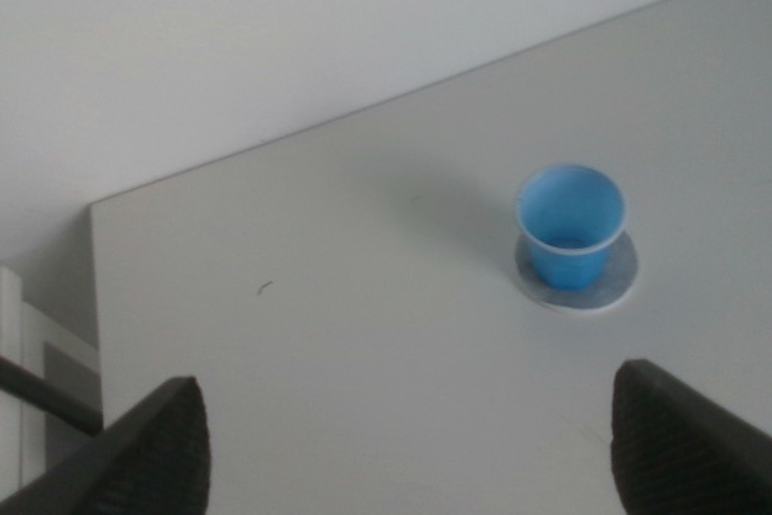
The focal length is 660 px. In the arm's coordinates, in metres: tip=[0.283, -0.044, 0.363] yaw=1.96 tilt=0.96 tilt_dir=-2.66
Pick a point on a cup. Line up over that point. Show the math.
Cup: pixel (571, 227)
Spot straight below the gripper: below the image
Error right in the image ≈ 0.087 m
Error up in the image ≈ 0.242 m
Image right, in the arm's axes = (cos(yaw), sin(yaw)) = (cos(1.96), sin(1.96)) = (-0.379, 0.925)
Image up, in the arm's axes = (-sin(yaw), cos(yaw)) = (-0.925, -0.379)
Move = error right × image right + error up × image up = 0.087 × (-0.379, 0.925) + 0.242 × (-0.925, -0.379) = (-0.257, -0.011) m
New position = tip + move = (0.283, -0.044) + (-0.257, -0.011) = (0.026, -0.055) m
Distance to move = √((-0.257)² + (-0.011)²) = 0.257 m
Lined up before moving (within 0.02 m)? 0.257 ≥ 0.02, so no
